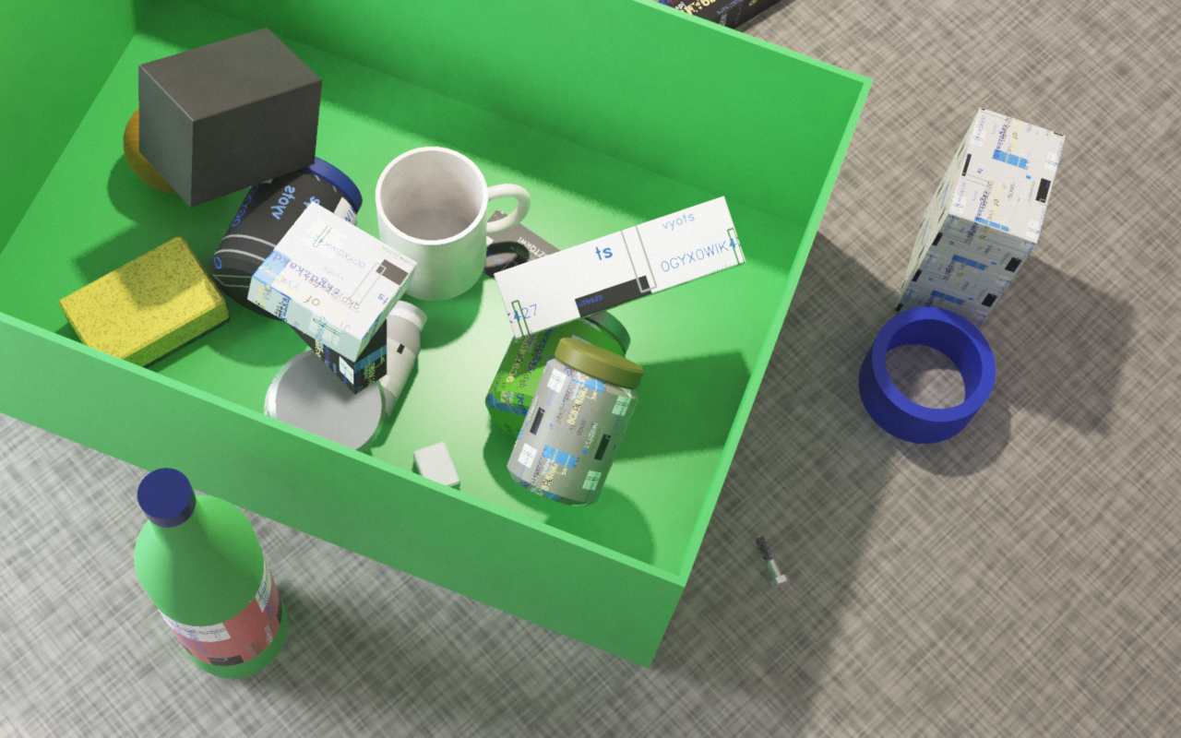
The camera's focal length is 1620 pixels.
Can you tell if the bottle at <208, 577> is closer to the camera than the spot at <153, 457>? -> Yep
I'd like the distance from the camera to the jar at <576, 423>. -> Approx. 1.11 m
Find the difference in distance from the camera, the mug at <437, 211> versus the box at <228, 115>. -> Approx. 0.18 m
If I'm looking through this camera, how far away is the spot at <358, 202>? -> Approx. 1.28 m
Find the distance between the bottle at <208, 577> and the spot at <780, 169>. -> Approx. 0.56 m
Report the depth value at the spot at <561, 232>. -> Approx. 1.33 m
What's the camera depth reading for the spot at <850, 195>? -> Approx. 1.37 m
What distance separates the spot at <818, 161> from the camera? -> Approx. 1.26 m
